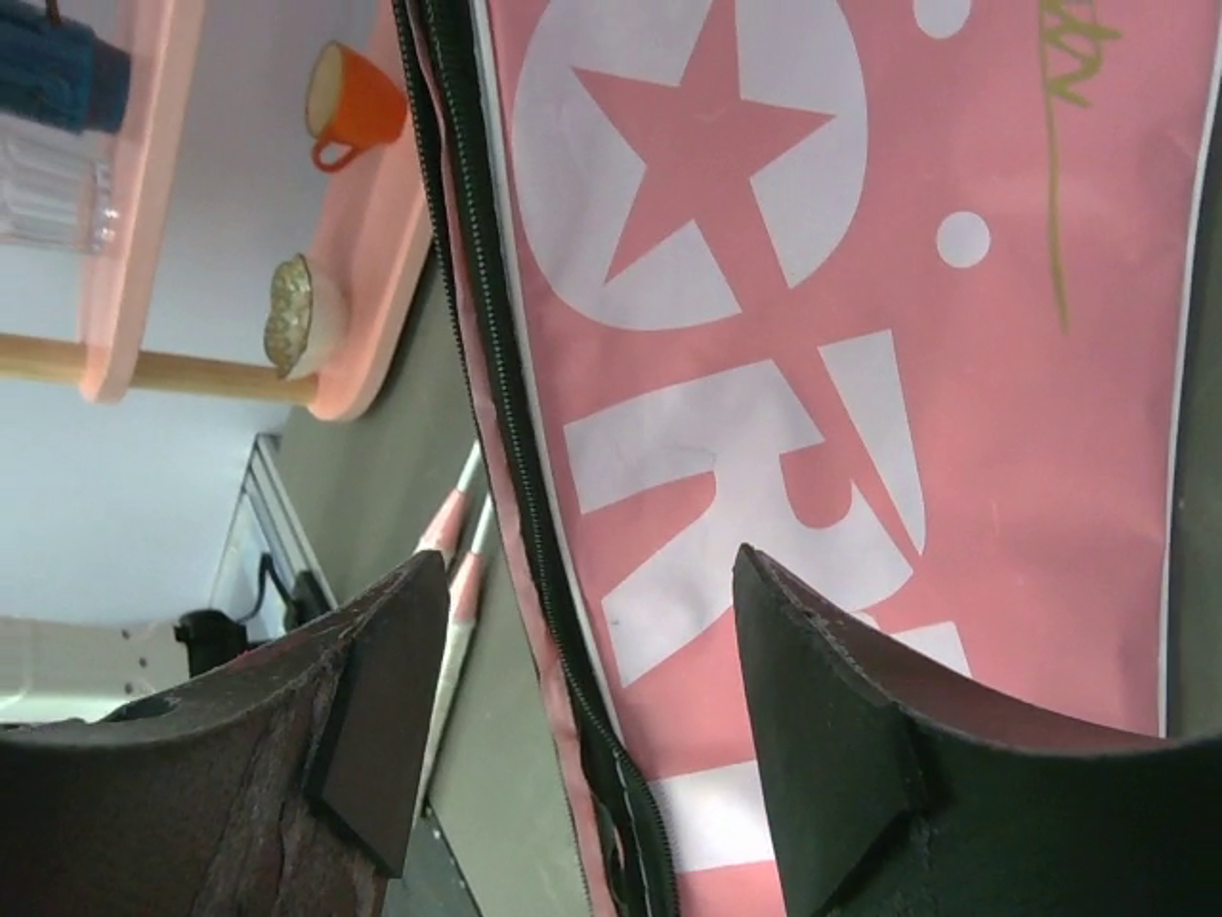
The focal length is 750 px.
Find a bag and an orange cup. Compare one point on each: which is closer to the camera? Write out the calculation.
Bag: at (816, 277), depth ≈ 22.9 cm
Orange cup: at (354, 104), depth ≈ 51.0 cm
Compare the depths: 22.9 < 51.0
Closer: bag
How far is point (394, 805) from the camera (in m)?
0.112
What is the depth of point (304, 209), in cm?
71.5
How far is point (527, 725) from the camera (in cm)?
44.4
